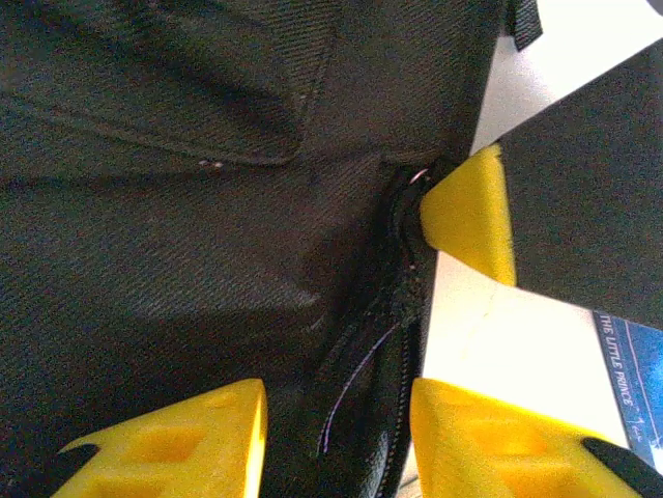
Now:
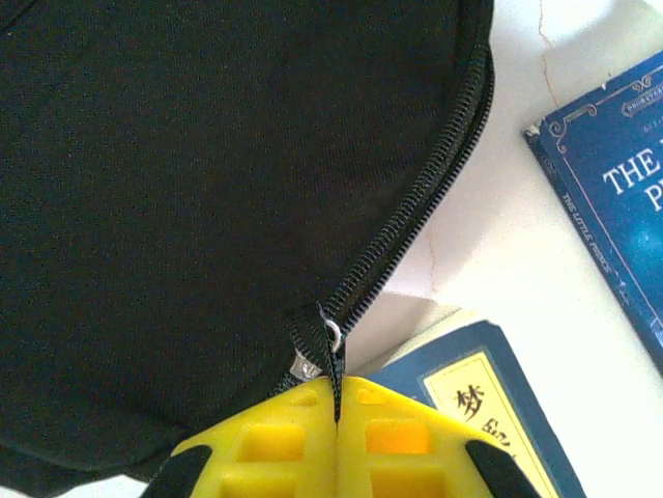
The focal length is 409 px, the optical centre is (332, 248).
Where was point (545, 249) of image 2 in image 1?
[571, 374]
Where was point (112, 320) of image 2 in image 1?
out of view
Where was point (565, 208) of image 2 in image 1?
[596, 326]
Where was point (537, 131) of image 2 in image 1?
hidden
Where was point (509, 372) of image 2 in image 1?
out of view
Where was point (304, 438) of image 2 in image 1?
on the gripper
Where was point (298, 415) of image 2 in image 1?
on the gripper
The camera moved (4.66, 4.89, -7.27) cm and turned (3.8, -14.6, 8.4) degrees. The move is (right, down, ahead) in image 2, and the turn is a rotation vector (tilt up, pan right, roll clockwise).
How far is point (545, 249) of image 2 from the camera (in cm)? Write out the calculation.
Same point in image 1: (571, 374)
Lens distortion: small
Corrected for the turn = (571, 374) rotated by (-3.8, 14.6, -8.4) degrees = (772, 382)
Shift in x = 772 - 545 = 227 px
Pixels from centre = 772 - 332 = 440 px
Depth = (focal length * move right - pixels from centre * move ahead) / shift = (409 * 4.66 - 440 * (-7.27)) / 227 = (1905.94 - (-3198.8)) / 227 = 5104.74 / 227 = 22.5 cm
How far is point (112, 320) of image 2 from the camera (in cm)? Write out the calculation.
Same point in image 1: out of view, so can't triangulate
Depth by eye: about 16.0 cm
